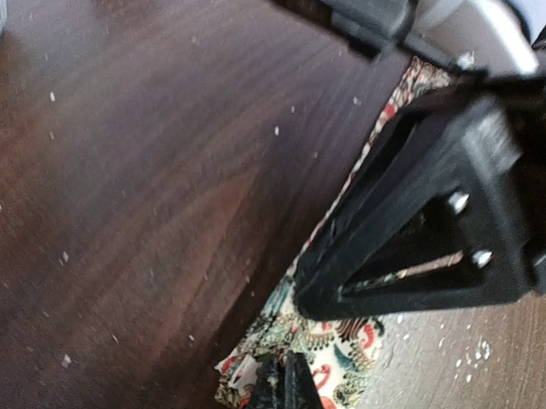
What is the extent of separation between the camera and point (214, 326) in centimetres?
11.8

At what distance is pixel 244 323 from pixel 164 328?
0.113ft

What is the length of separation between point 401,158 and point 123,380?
0.134 metres

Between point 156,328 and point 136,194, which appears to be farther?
point 136,194

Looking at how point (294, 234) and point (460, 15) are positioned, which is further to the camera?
point (294, 234)

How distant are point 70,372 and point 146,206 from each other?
86 millimetres

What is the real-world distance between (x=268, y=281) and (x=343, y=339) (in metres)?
0.043

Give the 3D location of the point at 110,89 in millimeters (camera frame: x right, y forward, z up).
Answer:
(-104, 162, 73)

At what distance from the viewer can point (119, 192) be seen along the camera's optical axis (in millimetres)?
136

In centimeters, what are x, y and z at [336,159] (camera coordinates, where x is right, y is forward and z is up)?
(3.6, 16.7, 2.6)

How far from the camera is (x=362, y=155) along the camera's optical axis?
172 mm

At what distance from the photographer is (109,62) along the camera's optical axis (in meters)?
0.173

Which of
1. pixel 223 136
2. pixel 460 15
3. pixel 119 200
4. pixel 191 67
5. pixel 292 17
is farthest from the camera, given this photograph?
pixel 292 17

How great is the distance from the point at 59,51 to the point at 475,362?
355 mm

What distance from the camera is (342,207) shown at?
0.361ft

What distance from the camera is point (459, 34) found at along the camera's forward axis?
6.9 cm

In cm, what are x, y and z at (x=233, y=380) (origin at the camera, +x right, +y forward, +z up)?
(-1.4, 9.2, -6.1)

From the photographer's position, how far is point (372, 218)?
82mm

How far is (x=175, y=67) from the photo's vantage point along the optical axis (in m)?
0.178

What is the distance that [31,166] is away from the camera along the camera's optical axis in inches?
5.18

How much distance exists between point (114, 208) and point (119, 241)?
0.057ft

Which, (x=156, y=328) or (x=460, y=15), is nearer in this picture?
(x=460, y=15)

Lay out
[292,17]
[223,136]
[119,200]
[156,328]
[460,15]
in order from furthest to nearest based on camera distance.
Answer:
[292,17] > [223,136] > [119,200] > [156,328] > [460,15]
